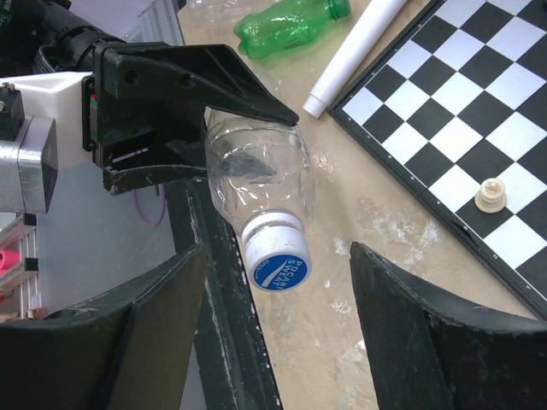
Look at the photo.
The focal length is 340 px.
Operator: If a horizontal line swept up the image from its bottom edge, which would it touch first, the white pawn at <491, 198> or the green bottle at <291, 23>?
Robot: the white pawn
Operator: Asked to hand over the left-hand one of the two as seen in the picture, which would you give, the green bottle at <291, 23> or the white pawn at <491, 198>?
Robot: the green bottle
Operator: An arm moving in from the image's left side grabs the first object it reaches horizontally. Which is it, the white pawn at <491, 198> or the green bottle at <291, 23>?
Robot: the green bottle
